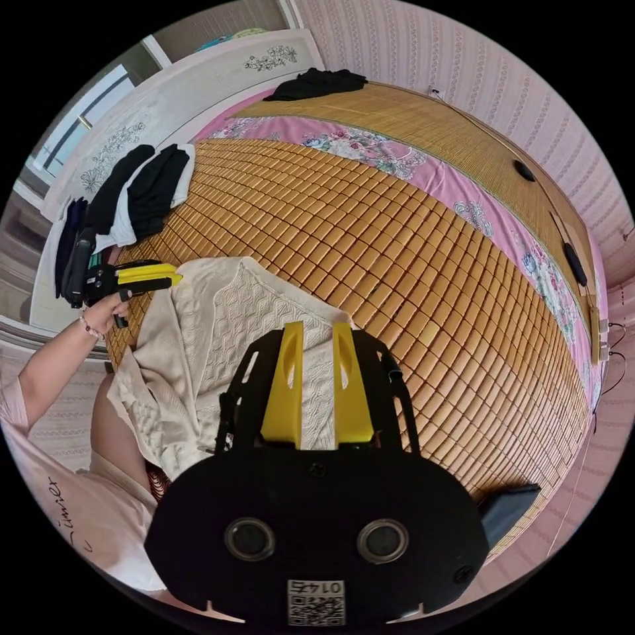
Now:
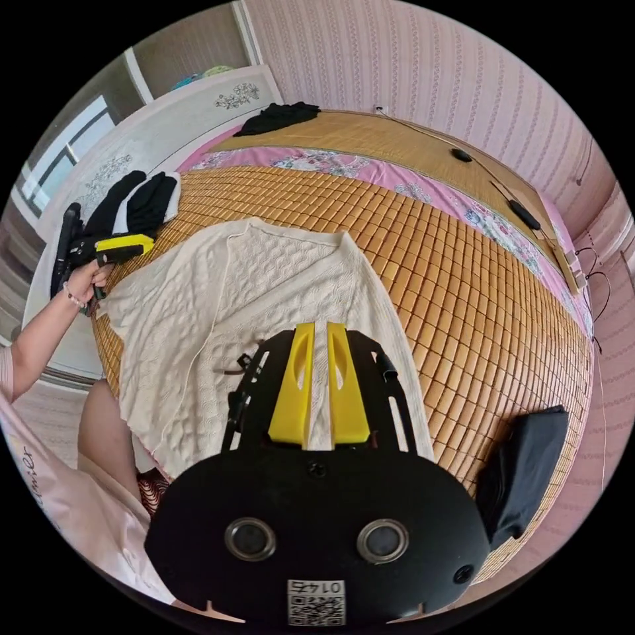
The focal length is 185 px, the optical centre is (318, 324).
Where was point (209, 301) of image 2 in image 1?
[218, 330]
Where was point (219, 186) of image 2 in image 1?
[239, 165]
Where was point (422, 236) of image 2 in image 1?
[474, 286]
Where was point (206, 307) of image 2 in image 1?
[214, 337]
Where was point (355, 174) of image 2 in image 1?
[408, 175]
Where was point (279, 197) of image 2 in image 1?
[309, 193]
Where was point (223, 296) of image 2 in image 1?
[233, 328]
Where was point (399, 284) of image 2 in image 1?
[434, 354]
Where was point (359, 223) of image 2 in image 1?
[405, 256]
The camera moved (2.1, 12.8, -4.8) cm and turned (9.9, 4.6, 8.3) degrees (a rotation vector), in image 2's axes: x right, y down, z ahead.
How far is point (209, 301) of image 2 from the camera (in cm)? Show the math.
In image 1: (218, 330)
Lens distortion: too large to triangulate
Depth ≈ 31.3 cm
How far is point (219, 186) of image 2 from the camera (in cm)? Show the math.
In image 1: (239, 165)
Lens distortion: too large to triangulate
Depth ≈ 46.9 cm
